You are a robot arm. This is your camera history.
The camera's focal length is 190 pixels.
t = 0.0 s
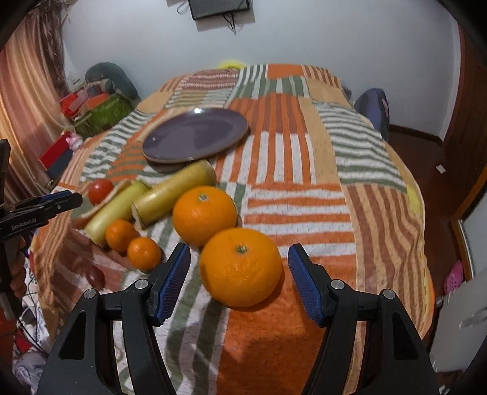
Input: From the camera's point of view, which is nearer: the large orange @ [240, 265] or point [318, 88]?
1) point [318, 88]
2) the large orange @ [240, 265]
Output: 2)
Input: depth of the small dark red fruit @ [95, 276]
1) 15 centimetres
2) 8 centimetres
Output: 1)
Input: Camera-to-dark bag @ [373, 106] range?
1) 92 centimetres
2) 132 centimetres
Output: 1)
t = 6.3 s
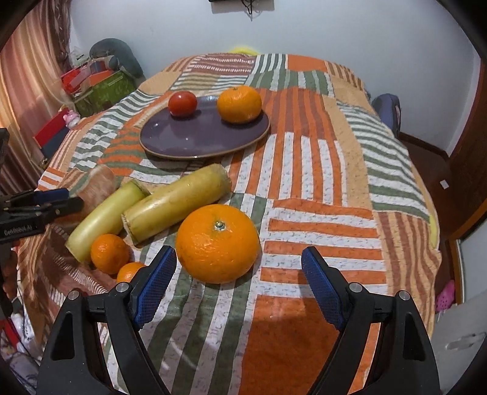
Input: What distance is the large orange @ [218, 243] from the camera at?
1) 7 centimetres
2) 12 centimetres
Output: 2)
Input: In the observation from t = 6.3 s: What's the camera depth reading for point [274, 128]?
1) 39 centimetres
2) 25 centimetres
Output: 2)
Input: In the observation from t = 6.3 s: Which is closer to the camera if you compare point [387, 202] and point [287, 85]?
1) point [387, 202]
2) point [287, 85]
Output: 1)
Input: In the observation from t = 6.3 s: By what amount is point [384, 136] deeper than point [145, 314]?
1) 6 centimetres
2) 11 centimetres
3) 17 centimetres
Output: 3)
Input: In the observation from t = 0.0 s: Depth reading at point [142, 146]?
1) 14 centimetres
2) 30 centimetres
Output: 2)
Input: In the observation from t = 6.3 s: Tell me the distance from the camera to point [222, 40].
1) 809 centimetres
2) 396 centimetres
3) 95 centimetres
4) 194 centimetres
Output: 3)
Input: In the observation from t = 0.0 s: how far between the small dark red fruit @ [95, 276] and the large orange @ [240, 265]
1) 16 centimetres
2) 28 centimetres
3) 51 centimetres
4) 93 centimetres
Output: 1)
